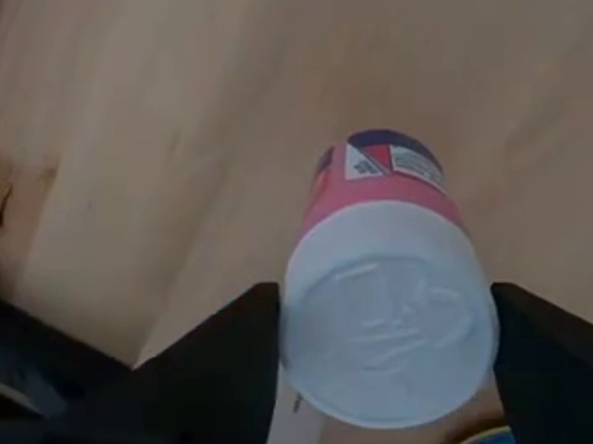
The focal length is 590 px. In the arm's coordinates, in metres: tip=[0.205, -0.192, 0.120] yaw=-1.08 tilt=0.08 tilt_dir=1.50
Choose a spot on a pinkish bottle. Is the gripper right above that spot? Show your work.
Pinkish bottle: at (387, 314)
Spot straight below the gripper: (390, 313)
Error right in the image ≈ -0.001 m
Error up in the image ≈ 0.007 m
Image right, in the arm's axes = (cos(yaw), sin(yaw)) = (cos(-1.08), sin(-1.08)) = (0.471, -0.882)
Image up, in the arm's axes = (-sin(yaw), cos(yaw)) = (0.882, 0.471)
Move = error right · image right + error up · image up = -0.001 · (0.471, -0.882) + 0.007 · (0.882, 0.471) = (0.006, 0.004) m
Goal = tip + move = (0.205, -0.192) + (0.006, 0.004) = (0.211, -0.188) m
Length of the move = √(0.006² + 0.004²) = 0.007 m
Lined up (within 0.02 m)? 0.007 < 0.02, so yes
